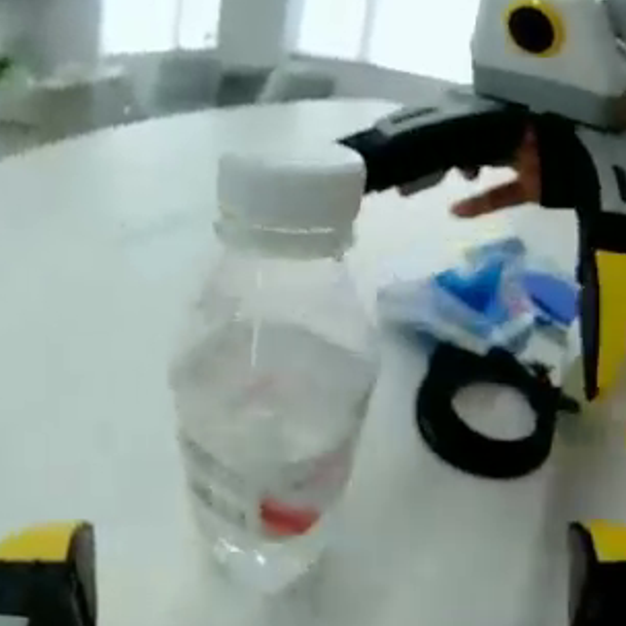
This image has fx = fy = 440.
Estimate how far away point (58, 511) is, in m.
0.183
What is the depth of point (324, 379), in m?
0.103
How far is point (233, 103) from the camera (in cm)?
238.8
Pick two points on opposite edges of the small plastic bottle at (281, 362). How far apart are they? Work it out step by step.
Real span: about 5.0 cm
Opposite edges: (186, 340), (374, 385)
Apparent span = sqrt((374 - 186)^2 + (385 - 340)^2) = 193 px
